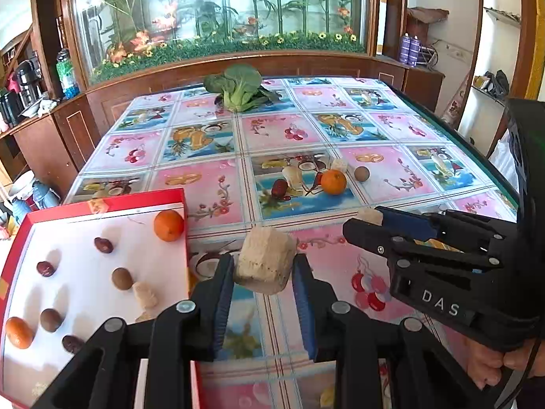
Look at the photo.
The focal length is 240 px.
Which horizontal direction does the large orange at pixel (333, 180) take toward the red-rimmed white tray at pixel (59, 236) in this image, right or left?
left

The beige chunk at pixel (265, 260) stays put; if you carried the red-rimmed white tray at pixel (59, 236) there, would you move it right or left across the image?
right

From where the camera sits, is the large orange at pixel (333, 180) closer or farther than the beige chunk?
farther

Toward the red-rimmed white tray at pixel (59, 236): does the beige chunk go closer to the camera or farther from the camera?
farther

